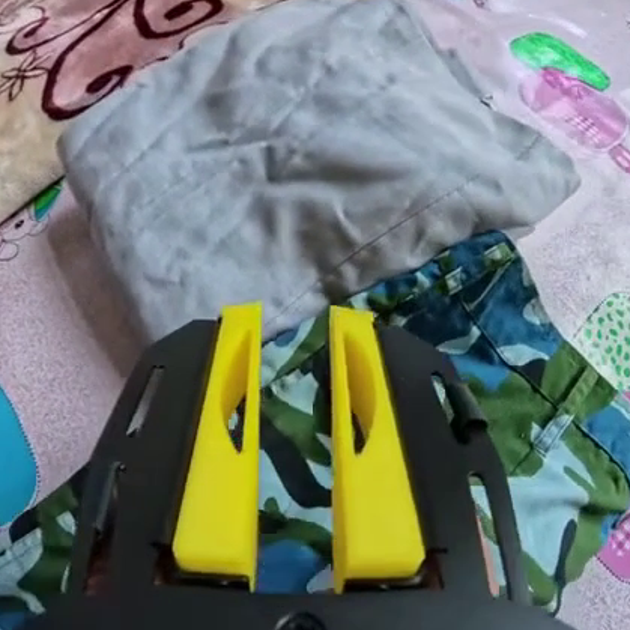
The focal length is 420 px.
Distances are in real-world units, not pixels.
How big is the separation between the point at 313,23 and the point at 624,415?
17.88 inches

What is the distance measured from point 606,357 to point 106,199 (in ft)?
1.640

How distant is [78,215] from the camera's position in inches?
17.73

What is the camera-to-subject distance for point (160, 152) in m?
0.351

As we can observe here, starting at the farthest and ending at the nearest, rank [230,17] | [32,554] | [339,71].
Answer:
[230,17]
[339,71]
[32,554]

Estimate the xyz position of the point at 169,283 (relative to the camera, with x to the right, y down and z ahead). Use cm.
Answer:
(-11.9, -2.6, 33.2)

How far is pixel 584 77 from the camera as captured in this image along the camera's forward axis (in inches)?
20.42

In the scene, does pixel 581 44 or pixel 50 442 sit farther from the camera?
pixel 581 44

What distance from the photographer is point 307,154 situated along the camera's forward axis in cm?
32.6

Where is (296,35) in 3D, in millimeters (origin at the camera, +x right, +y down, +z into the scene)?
(-15, -270, 358)

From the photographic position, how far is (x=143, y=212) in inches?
13.40

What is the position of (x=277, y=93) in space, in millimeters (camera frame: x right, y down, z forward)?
(-31, -193, 341)

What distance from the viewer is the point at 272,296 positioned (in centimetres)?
33.1

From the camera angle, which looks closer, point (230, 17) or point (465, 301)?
point (465, 301)

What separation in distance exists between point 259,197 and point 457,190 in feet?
0.515

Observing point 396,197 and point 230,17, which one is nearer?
point 396,197

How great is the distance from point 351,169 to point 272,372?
0.168 metres

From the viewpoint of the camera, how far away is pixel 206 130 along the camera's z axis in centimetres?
35.3

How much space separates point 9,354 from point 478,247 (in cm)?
47.3

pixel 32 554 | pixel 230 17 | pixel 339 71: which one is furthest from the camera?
pixel 230 17

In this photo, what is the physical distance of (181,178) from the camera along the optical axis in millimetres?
345

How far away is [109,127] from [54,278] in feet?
0.591

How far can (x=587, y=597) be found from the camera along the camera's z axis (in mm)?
281
